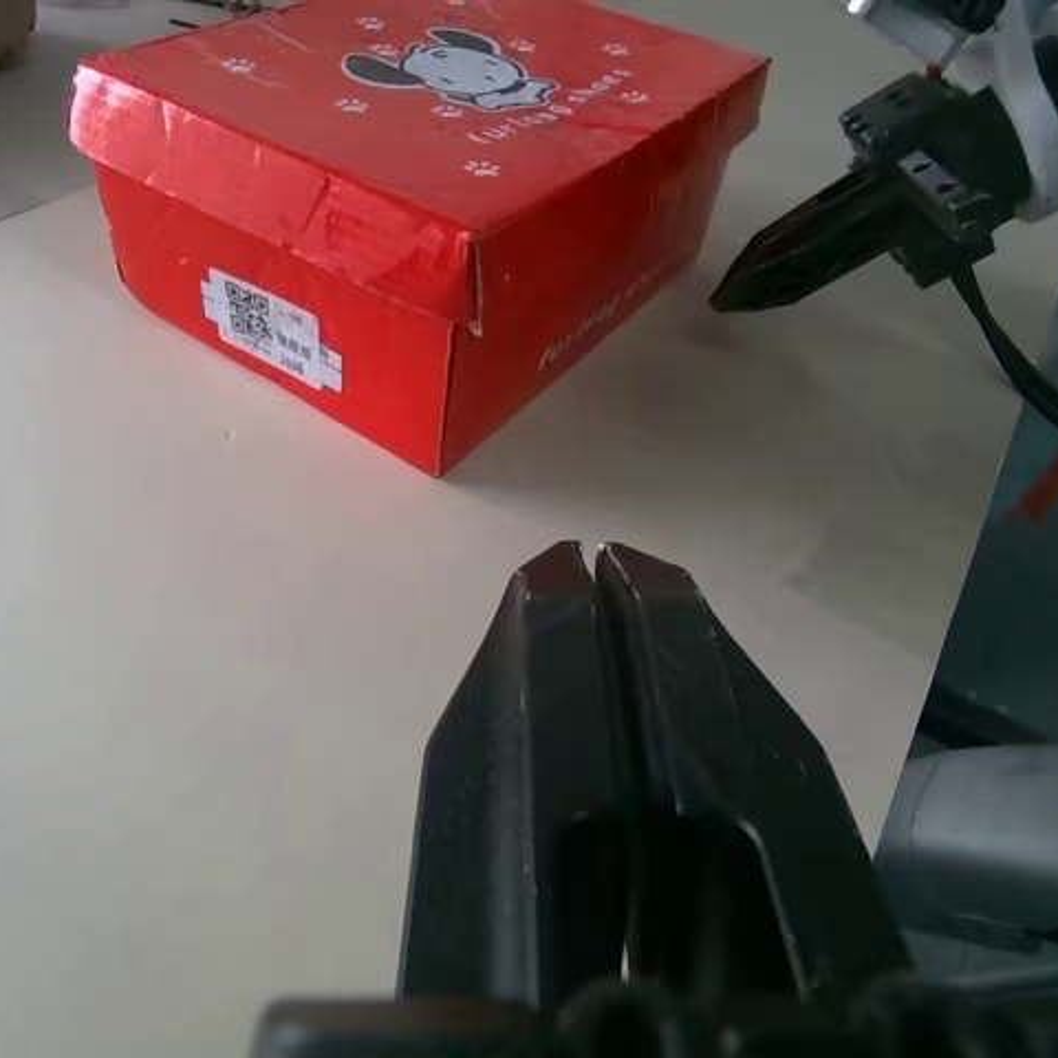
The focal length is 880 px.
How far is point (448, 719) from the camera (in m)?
0.073
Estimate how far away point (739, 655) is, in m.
0.073
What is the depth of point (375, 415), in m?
0.268
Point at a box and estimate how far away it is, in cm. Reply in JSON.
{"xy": [411, 175], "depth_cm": 22.9}
